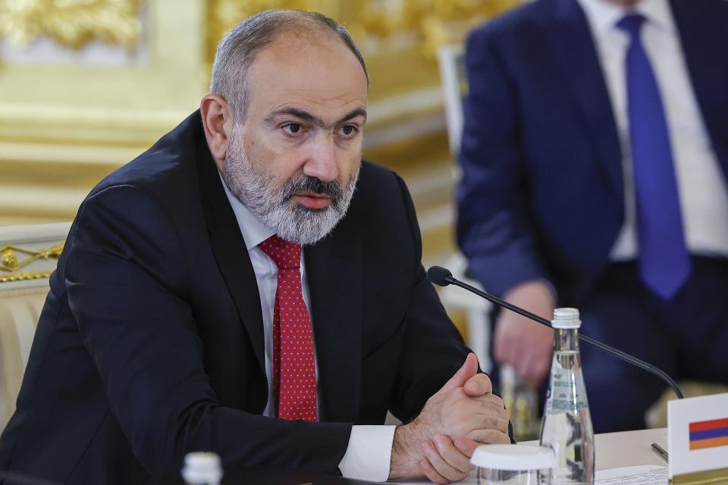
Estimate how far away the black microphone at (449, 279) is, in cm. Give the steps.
Edge pixels: (428, 270), (678, 386)
Actual size across the view ≈ 28.8 cm
Apparent size = √((678 − 428)² + (386 − 270)²) = 276 px
Focal length ≈ 4550 px
Depth = focal length × actual size / apparent size = 4550 × 28.8 / 276 = 474.8 cm
